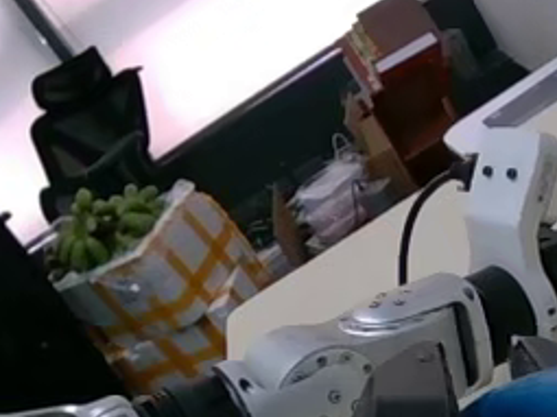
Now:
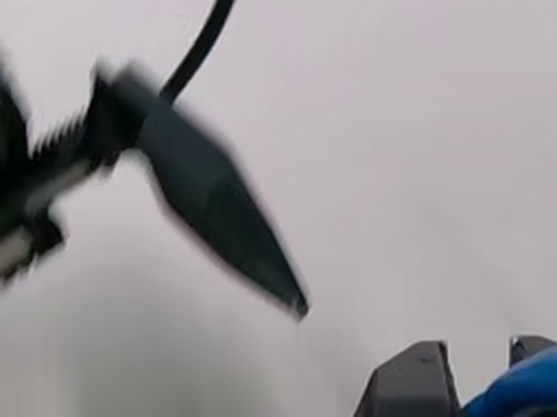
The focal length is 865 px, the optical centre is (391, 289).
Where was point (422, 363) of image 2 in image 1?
on the gripper
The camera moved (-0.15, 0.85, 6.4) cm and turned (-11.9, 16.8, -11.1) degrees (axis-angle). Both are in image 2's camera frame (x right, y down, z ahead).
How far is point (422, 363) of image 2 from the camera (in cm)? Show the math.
In image 1: it moves with the camera, so can't triangulate
Depth by eye ~ 8.6 cm
